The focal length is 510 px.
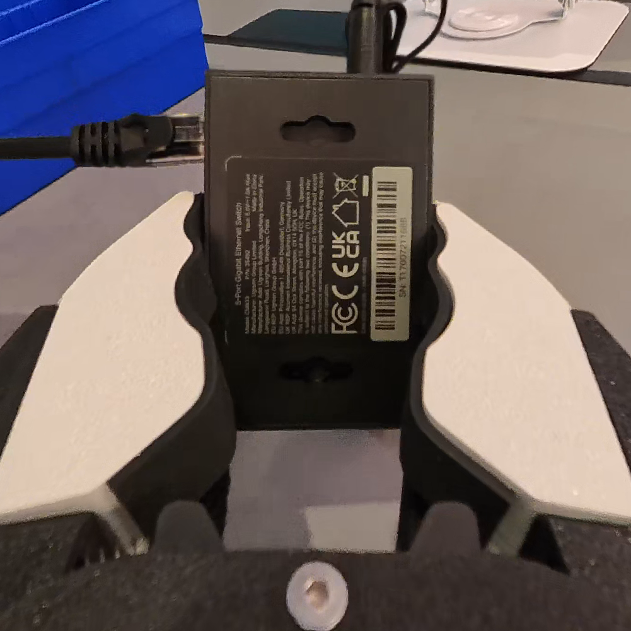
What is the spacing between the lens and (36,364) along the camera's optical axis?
80 mm

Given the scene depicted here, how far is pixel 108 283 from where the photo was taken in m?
0.094

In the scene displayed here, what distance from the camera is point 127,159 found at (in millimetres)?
121

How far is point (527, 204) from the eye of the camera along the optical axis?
0.909 ft

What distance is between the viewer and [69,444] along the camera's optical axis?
0.069m

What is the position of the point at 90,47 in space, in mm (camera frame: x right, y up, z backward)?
(-164, 197, -346)

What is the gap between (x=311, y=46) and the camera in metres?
0.489

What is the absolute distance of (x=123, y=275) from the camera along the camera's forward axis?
0.096 metres

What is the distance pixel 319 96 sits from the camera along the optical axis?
108 millimetres

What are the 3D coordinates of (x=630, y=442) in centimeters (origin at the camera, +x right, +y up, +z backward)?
(4.2, -1.6, -7.0)

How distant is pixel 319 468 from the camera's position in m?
0.199

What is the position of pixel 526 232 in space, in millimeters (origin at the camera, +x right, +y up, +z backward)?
(111, 46, -263)
